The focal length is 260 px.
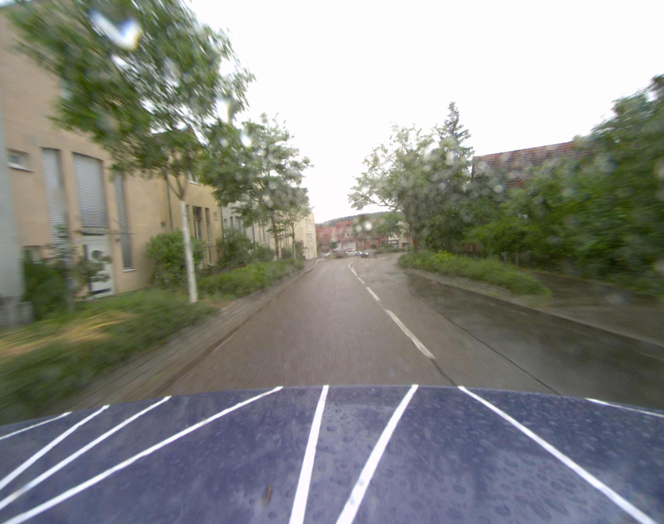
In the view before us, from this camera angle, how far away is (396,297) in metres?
9.43

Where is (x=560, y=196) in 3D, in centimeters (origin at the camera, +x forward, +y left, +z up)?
(996, -855, 245)

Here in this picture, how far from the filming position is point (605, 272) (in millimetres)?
7609

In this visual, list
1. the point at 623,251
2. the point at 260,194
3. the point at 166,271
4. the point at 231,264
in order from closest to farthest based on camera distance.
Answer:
the point at 623,251
the point at 166,271
the point at 260,194
the point at 231,264

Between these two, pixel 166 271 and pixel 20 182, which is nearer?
pixel 20 182

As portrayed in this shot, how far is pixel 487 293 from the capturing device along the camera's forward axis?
28.1 ft

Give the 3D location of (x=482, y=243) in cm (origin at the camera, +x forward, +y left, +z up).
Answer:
(1636, -925, 118)

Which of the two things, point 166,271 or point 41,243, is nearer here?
point 41,243

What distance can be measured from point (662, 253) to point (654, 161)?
215 centimetres

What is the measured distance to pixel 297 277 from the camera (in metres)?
16.3

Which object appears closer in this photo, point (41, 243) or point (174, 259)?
point (41, 243)

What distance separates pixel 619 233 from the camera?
7.19m

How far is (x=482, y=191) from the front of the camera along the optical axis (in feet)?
78.5

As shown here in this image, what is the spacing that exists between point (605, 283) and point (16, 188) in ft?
54.5

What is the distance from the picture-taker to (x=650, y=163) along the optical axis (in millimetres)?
5915

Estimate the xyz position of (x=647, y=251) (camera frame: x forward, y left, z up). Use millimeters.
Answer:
(6212, -7254, 262)

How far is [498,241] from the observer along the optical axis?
15584mm

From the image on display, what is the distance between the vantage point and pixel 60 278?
669 centimetres

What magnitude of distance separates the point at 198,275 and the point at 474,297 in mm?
11363

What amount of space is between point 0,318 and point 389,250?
6137 centimetres

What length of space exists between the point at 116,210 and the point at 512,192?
26.4 metres

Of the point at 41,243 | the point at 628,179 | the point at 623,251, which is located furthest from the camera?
the point at 41,243

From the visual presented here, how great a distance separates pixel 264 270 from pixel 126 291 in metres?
5.31
